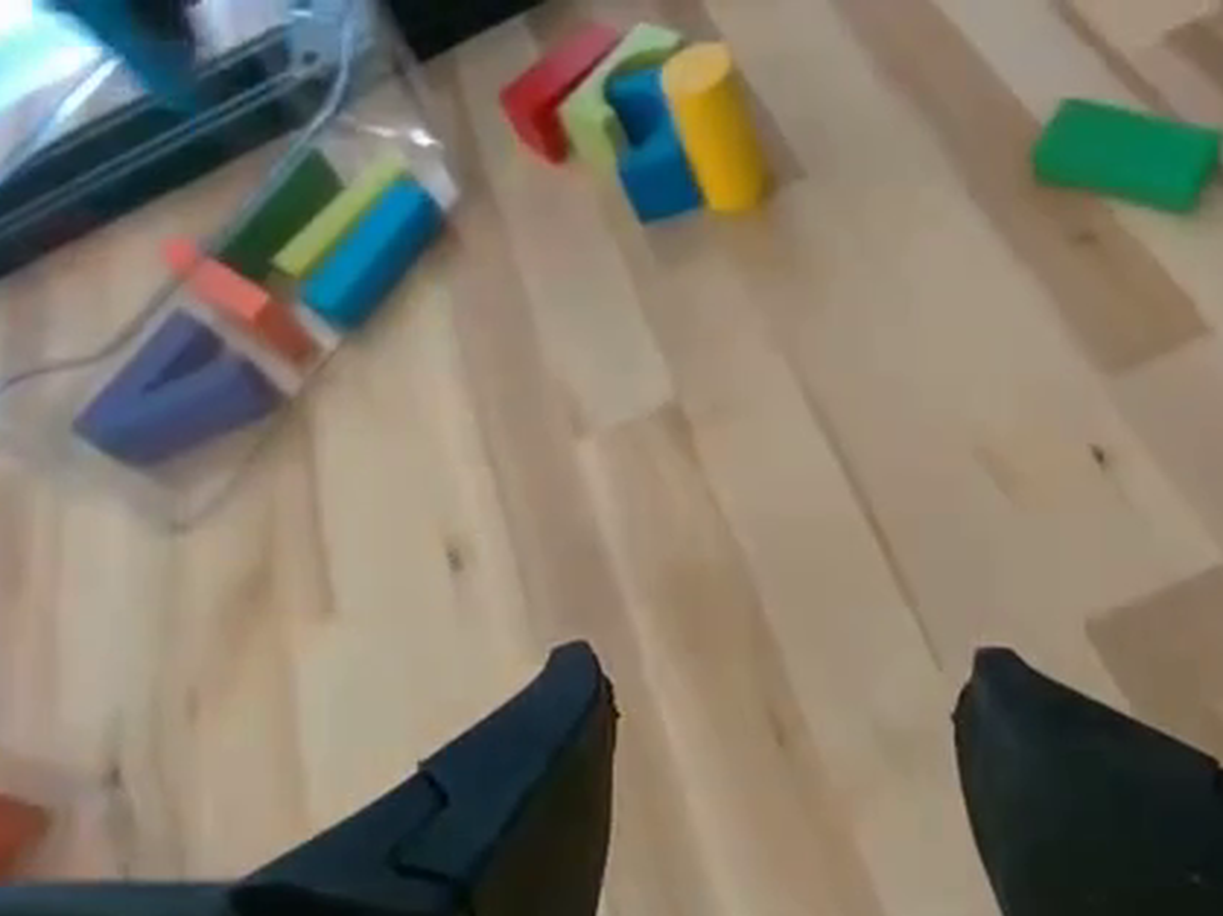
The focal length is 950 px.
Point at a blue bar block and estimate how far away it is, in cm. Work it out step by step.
Location: (357, 275)
Edge pixels: (324, 315), (427, 193)
Size in pixels = √((427 − 324)² + (315 − 193)²) = 160 px
Actual size ≈ 7.6 cm
Distance from the camera = focal length × actual size / size in pixels = 950 × 7.6 / 160 = 45.1 cm
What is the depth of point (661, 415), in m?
0.364
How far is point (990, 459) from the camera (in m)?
0.317
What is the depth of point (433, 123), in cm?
48.1
